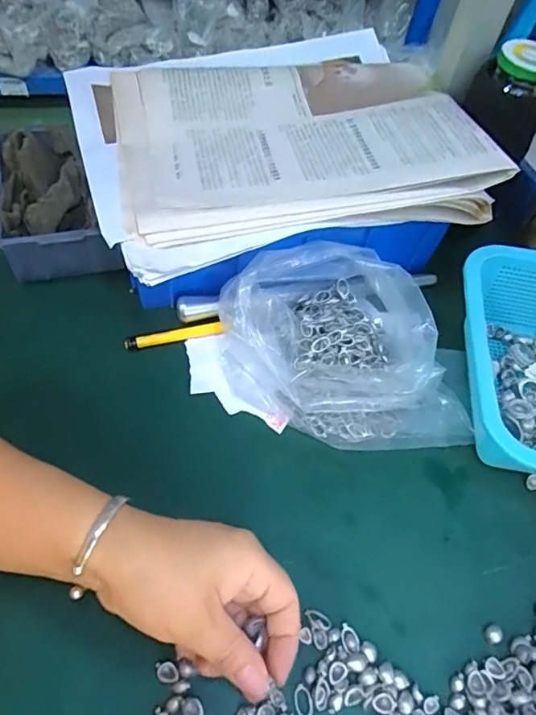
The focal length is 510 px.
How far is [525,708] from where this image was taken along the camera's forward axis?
0.974 ft

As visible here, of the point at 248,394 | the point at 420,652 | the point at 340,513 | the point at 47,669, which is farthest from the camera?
the point at 248,394

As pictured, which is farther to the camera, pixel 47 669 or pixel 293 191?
pixel 293 191

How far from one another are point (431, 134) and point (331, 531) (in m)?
0.304

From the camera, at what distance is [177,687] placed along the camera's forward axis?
286 millimetres

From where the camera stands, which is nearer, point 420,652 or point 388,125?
point 420,652

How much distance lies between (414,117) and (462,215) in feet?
0.297

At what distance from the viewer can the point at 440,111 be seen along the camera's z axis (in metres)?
0.408

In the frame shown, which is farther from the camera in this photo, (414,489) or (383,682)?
(414,489)

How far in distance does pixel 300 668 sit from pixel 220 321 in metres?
0.251

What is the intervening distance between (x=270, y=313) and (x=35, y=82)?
1.781m

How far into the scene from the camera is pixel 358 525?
0.355 m

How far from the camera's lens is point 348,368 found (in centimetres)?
38.2

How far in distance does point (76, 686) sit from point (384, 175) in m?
0.376

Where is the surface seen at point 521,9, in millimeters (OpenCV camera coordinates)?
(792, -1086, 1585)

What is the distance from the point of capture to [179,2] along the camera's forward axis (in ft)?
4.952

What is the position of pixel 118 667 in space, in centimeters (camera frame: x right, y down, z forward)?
(-8.4, 17.4, 28.6)

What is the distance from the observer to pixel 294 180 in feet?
1.197

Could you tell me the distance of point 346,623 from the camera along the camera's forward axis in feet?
1.034

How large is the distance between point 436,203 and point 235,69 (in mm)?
215

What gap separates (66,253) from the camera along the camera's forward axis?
41.0cm

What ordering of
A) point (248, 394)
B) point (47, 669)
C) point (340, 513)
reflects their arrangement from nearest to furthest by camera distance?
1. point (47, 669)
2. point (340, 513)
3. point (248, 394)

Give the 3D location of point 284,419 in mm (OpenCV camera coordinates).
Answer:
(13, 47, 387)
